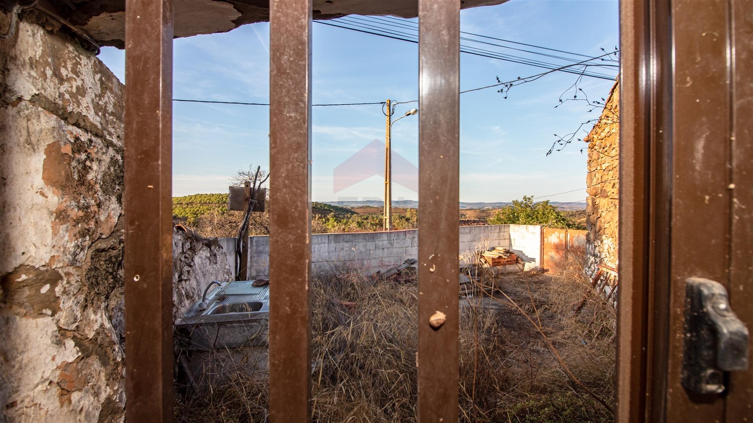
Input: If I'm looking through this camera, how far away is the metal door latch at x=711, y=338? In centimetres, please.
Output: Looks like 36.8 cm.
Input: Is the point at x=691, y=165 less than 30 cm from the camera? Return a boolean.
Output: false
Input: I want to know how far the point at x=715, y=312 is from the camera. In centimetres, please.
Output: Close to 36.8 cm.
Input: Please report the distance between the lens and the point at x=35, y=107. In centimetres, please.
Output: I'd say 42.3 cm.
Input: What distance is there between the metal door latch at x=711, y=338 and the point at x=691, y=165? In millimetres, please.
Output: It's about 192 mm.
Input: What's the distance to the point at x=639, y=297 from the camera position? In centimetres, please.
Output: Roughly 38.9 cm.
